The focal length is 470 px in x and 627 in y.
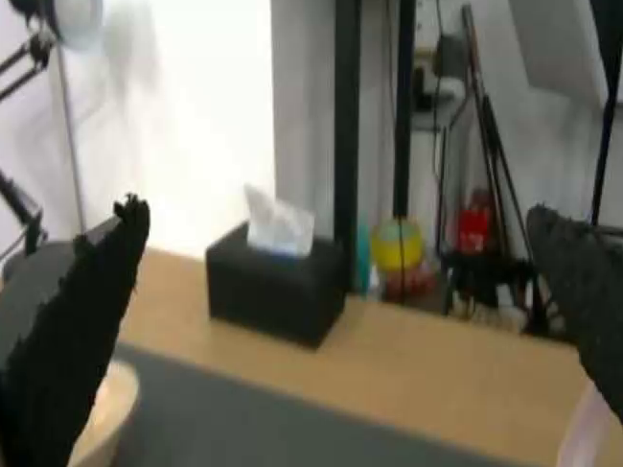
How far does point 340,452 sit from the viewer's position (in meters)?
0.549

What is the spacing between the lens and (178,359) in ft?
2.283

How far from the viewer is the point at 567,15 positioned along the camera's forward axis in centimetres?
150.4

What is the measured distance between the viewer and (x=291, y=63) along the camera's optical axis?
34.02 inches

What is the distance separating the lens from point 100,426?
52.5 centimetres

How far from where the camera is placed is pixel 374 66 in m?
1.168

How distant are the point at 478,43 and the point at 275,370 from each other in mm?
2472

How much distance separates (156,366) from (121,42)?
536 millimetres

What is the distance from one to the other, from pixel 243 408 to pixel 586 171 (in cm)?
264.0

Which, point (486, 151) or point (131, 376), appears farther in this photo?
point (486, 151)

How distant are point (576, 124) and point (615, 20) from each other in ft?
3.831

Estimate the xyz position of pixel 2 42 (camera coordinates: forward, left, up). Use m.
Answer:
(1.038, 0.705, 0.326)

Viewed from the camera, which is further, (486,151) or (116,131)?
(486,151)

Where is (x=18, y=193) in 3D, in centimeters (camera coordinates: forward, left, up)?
(90.5, 57.7, 5.9)

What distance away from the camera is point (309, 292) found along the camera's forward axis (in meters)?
0.687

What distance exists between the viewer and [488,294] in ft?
6.889

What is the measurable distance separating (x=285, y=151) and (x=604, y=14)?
1.253 m

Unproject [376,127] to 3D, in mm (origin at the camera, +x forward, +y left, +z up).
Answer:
(1240, -172, 212)

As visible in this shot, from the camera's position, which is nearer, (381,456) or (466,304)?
(381,456)

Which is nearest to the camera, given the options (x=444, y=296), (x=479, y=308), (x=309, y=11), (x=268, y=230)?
(x=268, y=230)

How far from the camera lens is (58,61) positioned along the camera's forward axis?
1007mm

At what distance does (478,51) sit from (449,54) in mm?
420

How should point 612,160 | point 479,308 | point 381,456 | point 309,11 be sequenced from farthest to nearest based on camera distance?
point 612,160 → point 479,308 → point 309,11 → point 381,456
